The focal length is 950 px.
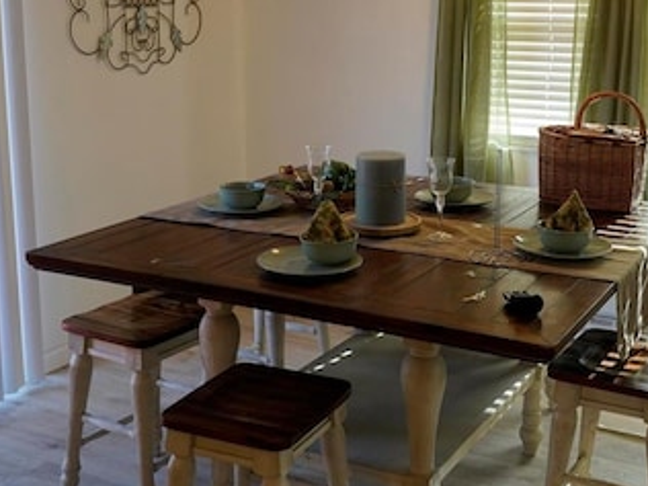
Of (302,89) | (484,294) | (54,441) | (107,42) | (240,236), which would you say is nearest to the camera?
(484,294)

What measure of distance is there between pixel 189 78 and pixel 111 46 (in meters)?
0.57

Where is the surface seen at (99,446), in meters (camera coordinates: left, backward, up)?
(0.77, -3.39, -0.69)

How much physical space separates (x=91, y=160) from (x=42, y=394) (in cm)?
101

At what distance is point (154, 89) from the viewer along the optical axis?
446cm

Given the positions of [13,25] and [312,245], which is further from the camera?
[13,25]

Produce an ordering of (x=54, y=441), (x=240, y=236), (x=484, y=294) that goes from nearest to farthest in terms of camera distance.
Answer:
(x=484, y=294) < (x=240, y=236) < (x=54, y=441)

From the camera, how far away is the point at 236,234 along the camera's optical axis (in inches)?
108

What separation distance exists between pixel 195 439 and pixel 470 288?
73cm

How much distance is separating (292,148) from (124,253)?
249 centimetres

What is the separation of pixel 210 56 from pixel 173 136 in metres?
0.47

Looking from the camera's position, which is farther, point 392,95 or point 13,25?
point 392,95

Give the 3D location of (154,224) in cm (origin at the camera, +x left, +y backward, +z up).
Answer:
(50, -288, 6)

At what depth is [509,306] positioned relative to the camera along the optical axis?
210 centimetres

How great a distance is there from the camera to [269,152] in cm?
507

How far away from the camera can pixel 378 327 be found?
2.09 m

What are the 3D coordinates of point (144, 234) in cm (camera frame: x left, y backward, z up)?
(51, -276, 3)

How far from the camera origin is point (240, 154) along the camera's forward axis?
16.8 feet

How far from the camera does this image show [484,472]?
3.20 metres

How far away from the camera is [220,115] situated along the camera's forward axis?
193 inches

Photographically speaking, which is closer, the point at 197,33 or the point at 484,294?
the point at 484,294

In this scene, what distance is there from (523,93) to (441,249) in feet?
6.34

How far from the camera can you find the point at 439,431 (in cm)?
278
